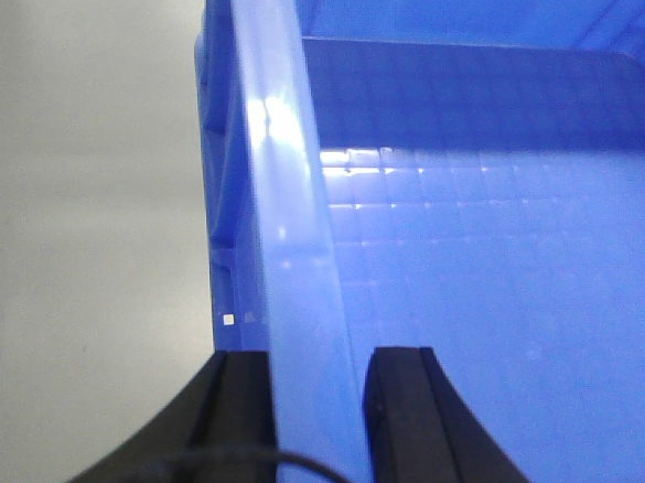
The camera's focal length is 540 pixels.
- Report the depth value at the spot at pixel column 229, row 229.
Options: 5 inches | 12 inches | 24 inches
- 12 inches
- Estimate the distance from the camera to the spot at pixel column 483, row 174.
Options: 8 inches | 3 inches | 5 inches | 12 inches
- 12 inches
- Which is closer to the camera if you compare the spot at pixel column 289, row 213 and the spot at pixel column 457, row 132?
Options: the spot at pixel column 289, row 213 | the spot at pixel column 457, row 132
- the spot at pixel column 289, row 213
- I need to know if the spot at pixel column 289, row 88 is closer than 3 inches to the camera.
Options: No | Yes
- No
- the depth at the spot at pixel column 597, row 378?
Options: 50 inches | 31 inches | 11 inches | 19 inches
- 11 inches
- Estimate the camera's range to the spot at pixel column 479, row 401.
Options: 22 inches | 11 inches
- 11 inches
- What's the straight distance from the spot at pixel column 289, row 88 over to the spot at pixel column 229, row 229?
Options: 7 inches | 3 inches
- 7 inches
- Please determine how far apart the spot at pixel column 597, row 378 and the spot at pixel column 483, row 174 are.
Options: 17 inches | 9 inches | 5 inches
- 5 inches
